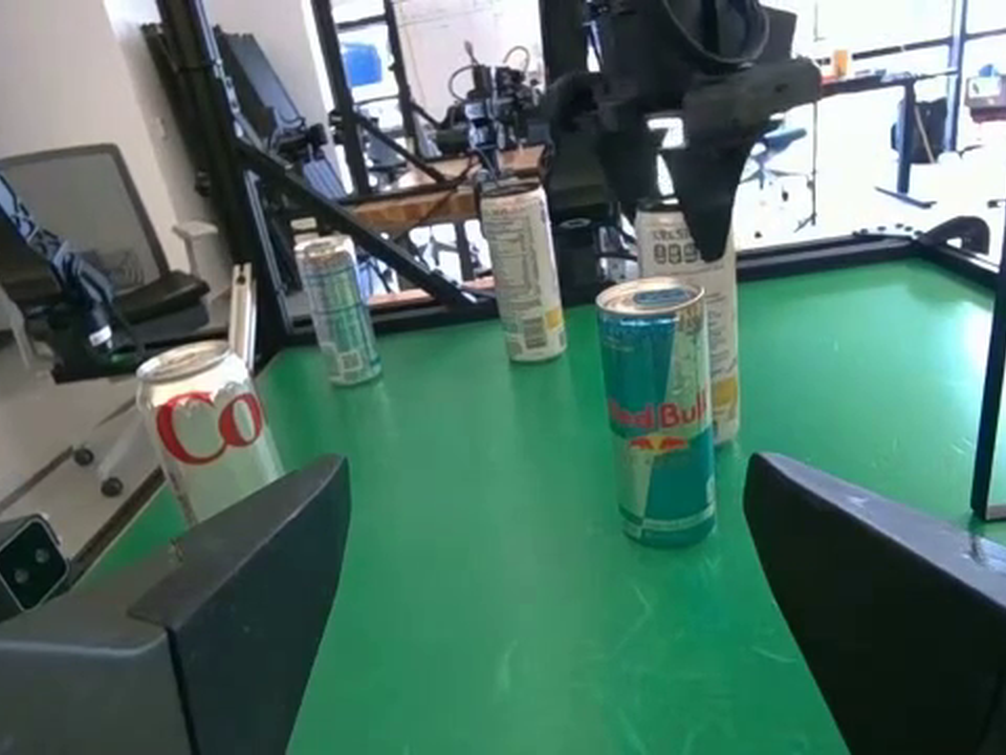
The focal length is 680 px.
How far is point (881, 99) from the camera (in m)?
3.395
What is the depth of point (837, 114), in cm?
340.6
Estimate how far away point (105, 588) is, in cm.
6.4
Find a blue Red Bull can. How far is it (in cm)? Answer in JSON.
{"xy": [654, 315], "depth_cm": 31.3}
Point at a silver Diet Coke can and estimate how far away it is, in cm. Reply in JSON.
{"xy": [198, 399], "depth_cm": 37.5}
